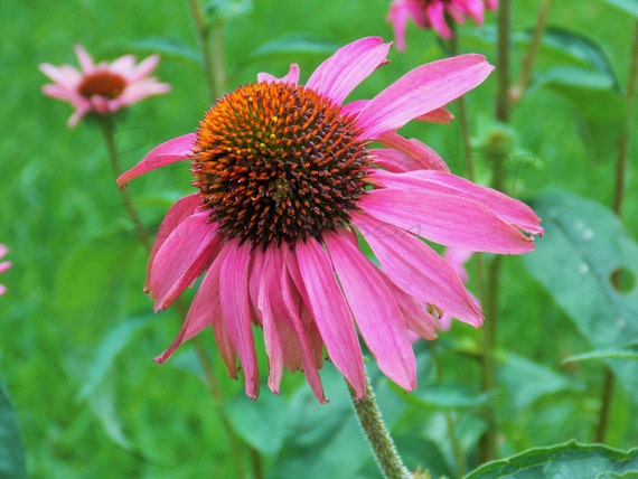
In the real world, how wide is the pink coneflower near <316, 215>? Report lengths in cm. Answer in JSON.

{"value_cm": 8.0}

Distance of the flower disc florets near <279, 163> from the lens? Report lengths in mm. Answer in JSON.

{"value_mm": 286}

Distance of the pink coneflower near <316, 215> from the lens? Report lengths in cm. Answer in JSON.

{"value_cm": 28.2}

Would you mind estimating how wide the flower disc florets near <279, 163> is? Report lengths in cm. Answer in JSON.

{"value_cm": 3.5}

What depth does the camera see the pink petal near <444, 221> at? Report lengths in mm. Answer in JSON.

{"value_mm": 267}

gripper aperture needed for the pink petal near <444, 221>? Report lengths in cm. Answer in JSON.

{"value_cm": 0.9}

